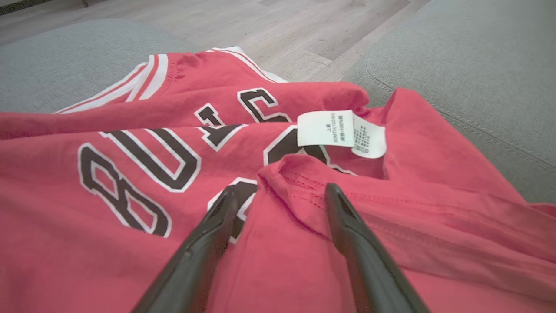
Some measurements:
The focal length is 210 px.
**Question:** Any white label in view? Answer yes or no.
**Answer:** Yes.

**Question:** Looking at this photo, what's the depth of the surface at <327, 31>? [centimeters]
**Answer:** 112.5 cm.

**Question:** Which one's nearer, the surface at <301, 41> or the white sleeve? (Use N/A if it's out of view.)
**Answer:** N/A

